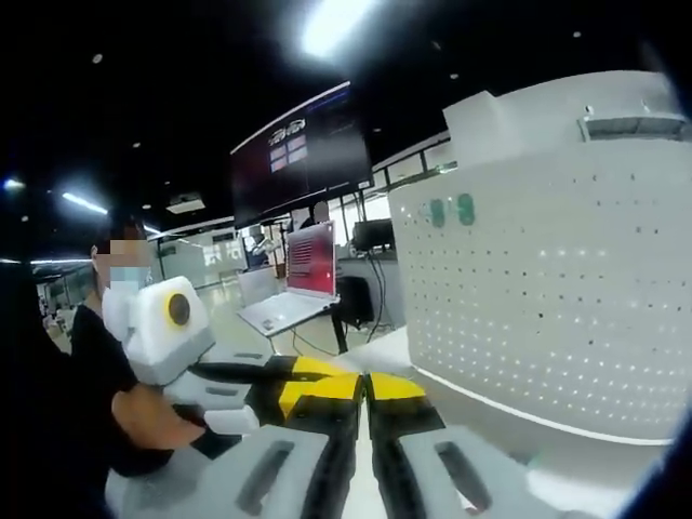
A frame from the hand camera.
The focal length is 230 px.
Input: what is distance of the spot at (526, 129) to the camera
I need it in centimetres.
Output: The spot at (526, 129) sits about 169.2 centimetres away.
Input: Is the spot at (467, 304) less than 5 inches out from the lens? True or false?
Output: false
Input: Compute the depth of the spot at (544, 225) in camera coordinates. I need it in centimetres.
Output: 19.0 centimetres or so.
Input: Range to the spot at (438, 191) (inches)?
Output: Somewhere near 12.3 inches.
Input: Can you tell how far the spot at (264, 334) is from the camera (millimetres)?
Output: Roughly 535 millimetres from the viewpoint.
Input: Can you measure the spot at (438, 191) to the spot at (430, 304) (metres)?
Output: Just about 0.189 metres.
